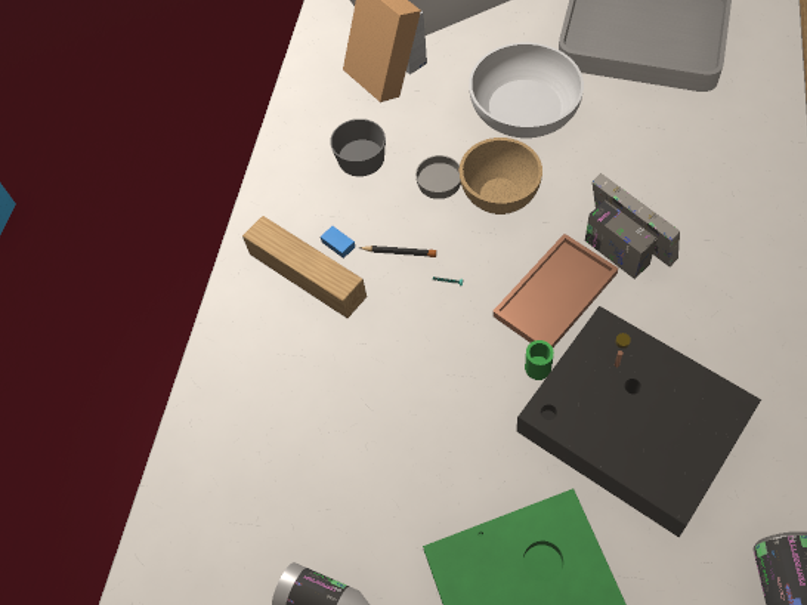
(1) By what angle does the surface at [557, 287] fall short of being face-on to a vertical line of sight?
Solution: roughly 0°
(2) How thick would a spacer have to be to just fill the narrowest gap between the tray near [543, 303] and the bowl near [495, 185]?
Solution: roughly 60 millimeters
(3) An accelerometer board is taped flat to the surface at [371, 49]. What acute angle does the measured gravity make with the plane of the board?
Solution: roughly 21°
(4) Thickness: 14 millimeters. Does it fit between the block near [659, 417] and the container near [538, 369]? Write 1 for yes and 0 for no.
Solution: 0
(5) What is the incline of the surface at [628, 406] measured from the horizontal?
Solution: roughly 0°
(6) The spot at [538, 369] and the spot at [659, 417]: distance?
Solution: roughly 146 millimeters
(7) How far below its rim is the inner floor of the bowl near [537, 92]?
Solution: roughly 46 millimeters
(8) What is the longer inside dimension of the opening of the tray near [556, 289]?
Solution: roughly 136 millimeters
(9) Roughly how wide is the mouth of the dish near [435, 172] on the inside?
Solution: roughly 59 millimeters
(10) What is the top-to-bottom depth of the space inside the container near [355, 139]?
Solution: roughly 36 millimeters
